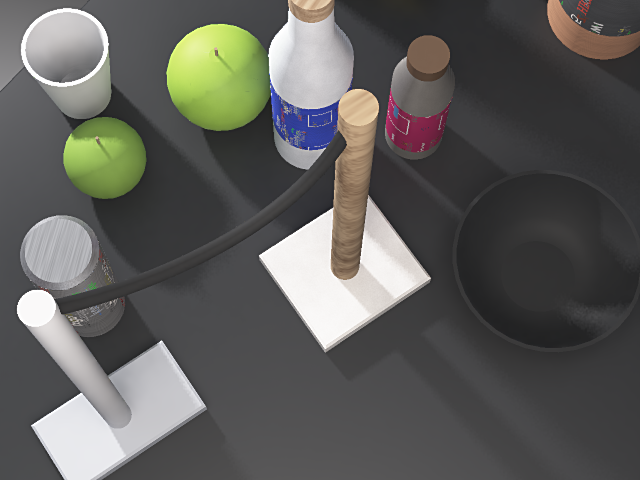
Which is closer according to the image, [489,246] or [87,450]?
[87,450]

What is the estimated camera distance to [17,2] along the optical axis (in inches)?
74.09

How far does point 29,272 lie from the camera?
32.86 inches

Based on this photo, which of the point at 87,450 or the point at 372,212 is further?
the point at 372,212

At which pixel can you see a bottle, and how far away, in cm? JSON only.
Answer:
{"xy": [308, 80], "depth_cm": 86.1}

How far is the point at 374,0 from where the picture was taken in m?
1.05

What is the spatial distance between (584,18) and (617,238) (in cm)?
17.8

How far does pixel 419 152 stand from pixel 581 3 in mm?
170

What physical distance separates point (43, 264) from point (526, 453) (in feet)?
1.24

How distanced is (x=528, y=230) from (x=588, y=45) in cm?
16.5

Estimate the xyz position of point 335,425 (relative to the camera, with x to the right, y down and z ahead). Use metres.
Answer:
(0.012, 0.139, 0.937)

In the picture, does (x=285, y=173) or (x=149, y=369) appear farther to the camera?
(x=285, y=173)

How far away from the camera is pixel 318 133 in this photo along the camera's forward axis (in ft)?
3.07

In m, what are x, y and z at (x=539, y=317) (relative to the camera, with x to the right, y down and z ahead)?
(0.168, 0.059, 0.960)

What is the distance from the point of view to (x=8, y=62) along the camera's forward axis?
6.069 ft

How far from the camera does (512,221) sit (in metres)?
0.98

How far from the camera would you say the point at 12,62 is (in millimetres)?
1850

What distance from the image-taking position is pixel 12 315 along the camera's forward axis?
3.157 ft
